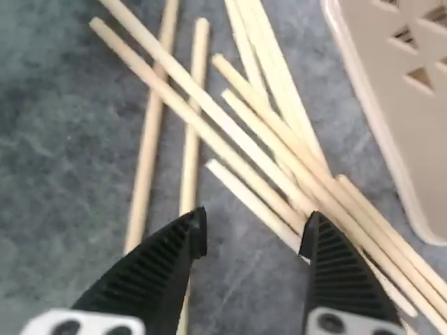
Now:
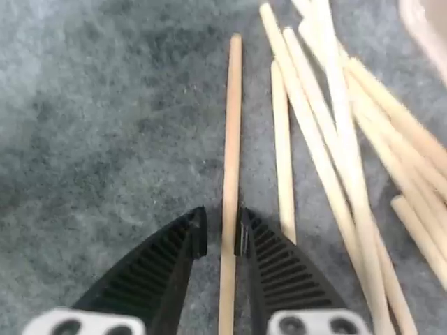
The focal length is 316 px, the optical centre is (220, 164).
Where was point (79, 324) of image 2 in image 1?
on the gripper
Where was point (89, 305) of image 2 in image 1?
on the gripper
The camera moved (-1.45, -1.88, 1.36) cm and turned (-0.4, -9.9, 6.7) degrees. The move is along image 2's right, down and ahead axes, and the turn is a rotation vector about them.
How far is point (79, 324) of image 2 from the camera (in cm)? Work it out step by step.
Match in image 1: it moves with the camera, so can't triangulate
Depth: about 7.0 cm
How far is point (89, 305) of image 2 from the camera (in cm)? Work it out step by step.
Match in image 1: it moves with the camera, so can't triangulate
Depth: about 7.8 cm
